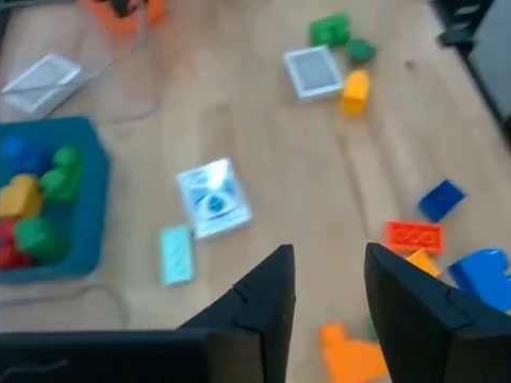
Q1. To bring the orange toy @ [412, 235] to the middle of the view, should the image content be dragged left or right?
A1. left

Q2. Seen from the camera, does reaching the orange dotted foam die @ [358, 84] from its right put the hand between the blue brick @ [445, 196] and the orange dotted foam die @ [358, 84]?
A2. yes

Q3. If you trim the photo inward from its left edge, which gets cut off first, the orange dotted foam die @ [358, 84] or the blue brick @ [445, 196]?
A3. the orange dotted foam die

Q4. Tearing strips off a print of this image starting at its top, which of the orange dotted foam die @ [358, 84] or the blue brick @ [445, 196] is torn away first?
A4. the orange dotted foam die

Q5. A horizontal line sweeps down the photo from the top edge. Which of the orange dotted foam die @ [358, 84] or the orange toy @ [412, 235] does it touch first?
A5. the orange dotted foam die

